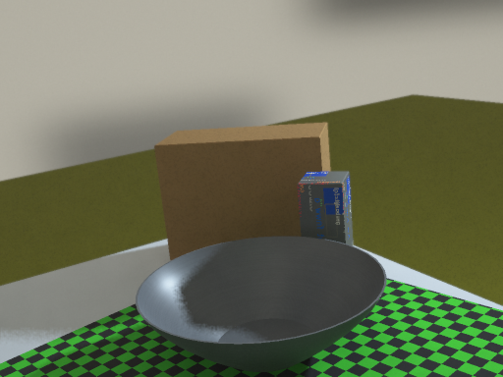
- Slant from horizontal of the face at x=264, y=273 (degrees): 43 degrees
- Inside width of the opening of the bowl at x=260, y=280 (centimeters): 17.1 cm
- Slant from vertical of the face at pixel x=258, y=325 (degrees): 90 degrees
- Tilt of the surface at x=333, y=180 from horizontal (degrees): 2 degrees
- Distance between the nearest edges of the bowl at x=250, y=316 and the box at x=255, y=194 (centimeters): 6.8 cm
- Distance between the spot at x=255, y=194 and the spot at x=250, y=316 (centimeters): 13.6 cm
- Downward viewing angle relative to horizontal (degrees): 16 degrees
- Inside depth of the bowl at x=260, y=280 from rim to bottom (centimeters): 4.9 cm
